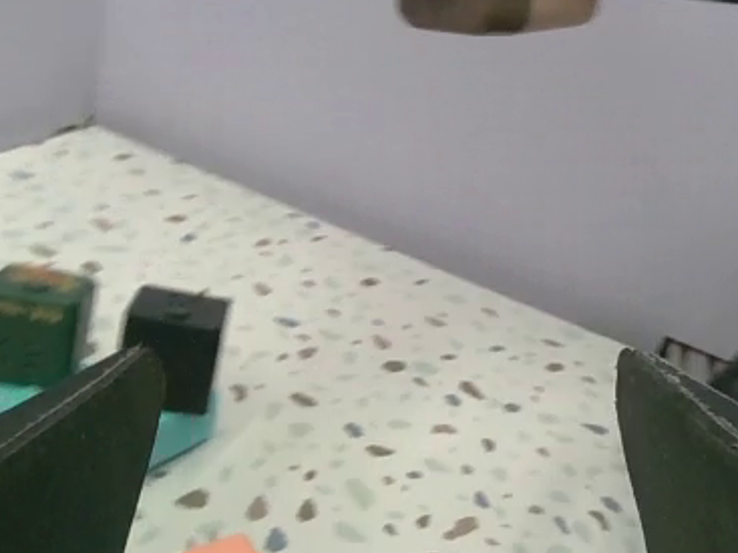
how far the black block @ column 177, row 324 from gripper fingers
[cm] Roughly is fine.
Roughly 34 centimeters.
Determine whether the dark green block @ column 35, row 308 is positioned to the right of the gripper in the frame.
No.
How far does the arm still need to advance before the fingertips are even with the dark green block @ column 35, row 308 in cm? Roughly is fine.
Roughly 19 centimeters.
